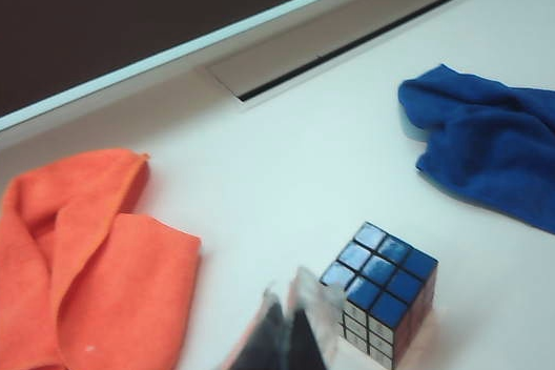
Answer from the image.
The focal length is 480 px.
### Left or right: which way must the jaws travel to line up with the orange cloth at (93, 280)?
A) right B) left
B

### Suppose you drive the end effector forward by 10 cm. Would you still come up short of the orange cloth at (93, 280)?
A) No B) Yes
B

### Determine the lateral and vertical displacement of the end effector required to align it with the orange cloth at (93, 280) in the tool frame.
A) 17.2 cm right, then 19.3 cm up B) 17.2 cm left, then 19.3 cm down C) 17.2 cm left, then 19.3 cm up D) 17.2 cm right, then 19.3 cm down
B

